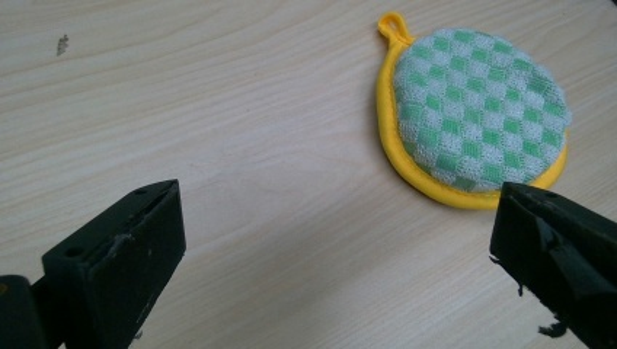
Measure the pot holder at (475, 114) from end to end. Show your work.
Physical span: about 11.0 cm
Opposite edges: (378, 105), (567, 124)
Apparent span = sqrt((567 - 378)^2 + (124 - 105)^2) = 190 px
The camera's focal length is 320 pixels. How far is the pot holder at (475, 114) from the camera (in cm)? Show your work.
Depth = focal length * physical span / apparent span = 320 * 11.0 / 190 = 18.5 cm
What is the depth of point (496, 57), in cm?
19.2
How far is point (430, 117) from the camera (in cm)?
17.4
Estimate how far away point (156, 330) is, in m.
0.149
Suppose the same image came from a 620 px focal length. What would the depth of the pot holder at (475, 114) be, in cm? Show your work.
Depth = focal length * physical span / apparent span = 620 * 11.0 / 190 = 35.9 cm
